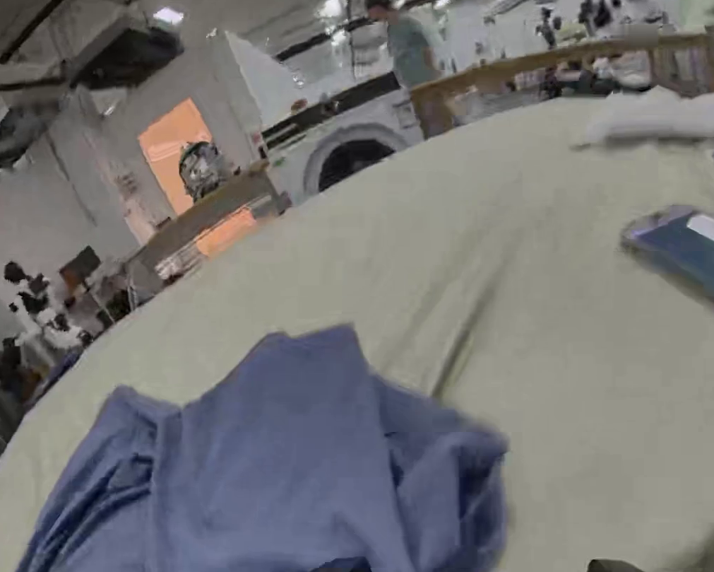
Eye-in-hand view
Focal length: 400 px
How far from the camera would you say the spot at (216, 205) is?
175.5 centimeters

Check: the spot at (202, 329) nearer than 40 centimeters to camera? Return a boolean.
False

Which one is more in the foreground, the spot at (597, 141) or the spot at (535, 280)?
The spot at (535, 280)

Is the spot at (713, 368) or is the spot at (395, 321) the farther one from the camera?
The spot at (395, 321)

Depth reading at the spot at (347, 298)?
40.2 centimeters

